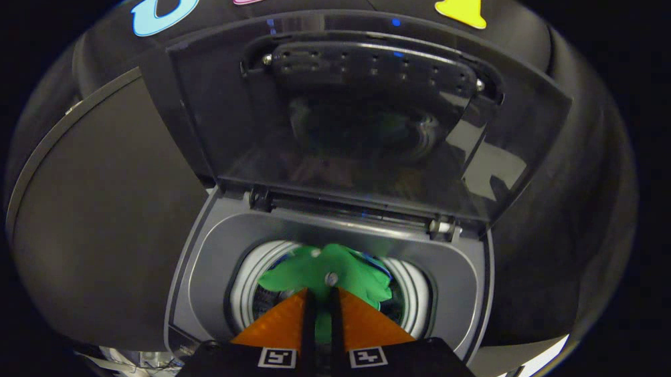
Say whether the surface at column 401, row 288 sits closer to the lens than the surface at column 382, row 57 does. no
Could you check which is nearer to the camera, the surface at column 203, row 67 or the washing machine @ column 205, row 276? Not visible? Then just say "missing". the surface at column 203, row 67
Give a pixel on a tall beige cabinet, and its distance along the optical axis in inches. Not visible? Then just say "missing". missing
camera to the surface at column 280, row 174 distance pls
Give it in inches. 9.4 inches
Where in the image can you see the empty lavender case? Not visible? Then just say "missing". missing
